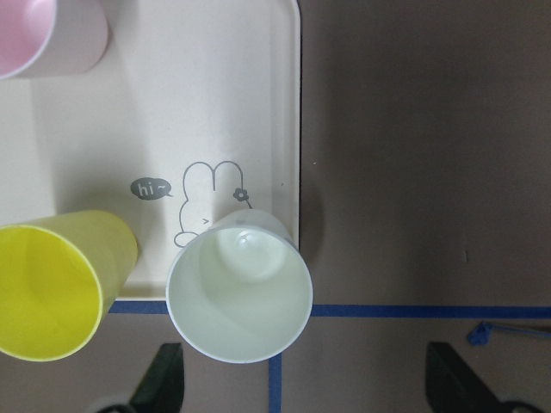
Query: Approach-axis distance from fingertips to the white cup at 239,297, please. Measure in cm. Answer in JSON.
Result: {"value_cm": 10.5}
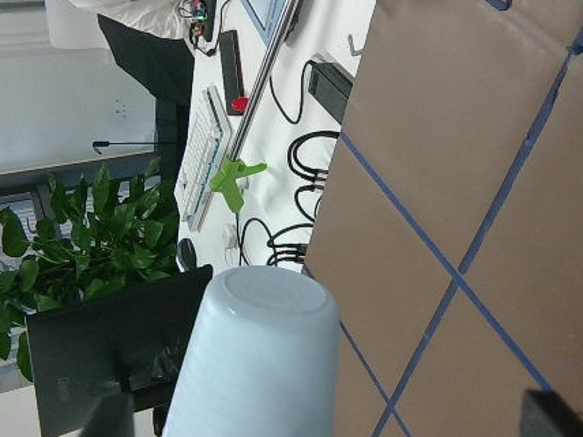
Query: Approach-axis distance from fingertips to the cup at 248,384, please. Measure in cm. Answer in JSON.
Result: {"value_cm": 9.4}
